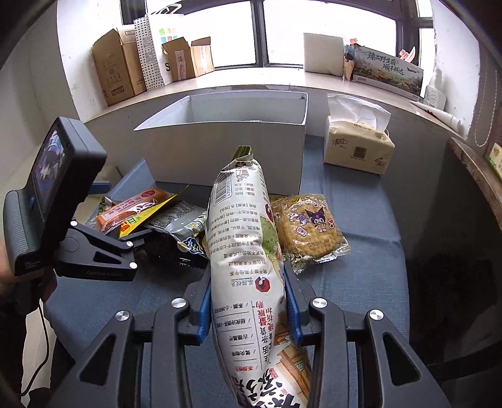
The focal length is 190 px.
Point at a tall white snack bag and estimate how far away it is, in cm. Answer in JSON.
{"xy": [264, 367], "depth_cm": 6.2}
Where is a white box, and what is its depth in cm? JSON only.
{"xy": [189, 141], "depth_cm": 26.8}
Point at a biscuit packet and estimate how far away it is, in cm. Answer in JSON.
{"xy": [309, 234], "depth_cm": 21.6}
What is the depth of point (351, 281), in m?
0.197
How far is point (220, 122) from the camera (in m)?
0.233
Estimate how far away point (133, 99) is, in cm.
57.4
